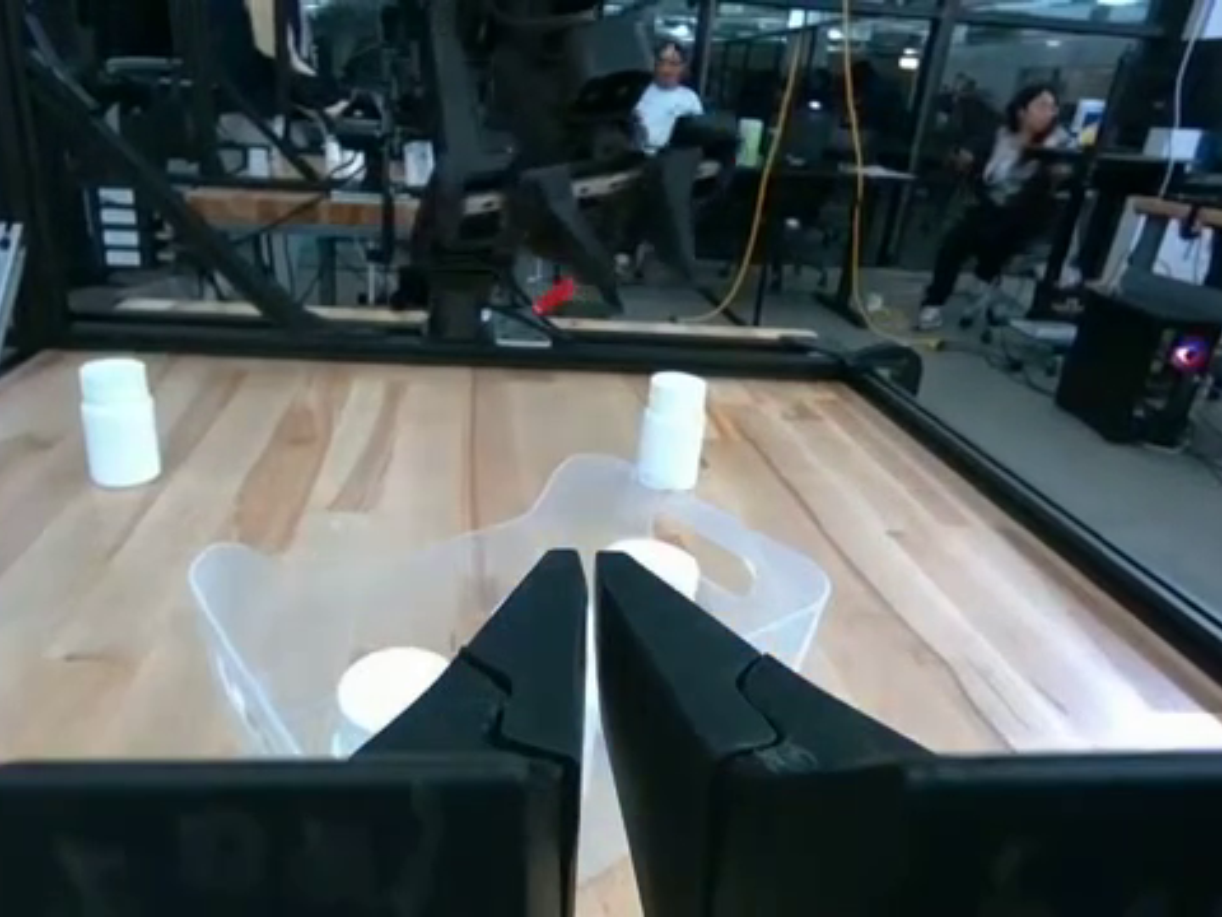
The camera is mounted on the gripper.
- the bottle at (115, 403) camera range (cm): 48.4
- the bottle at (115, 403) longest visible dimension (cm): 7.5
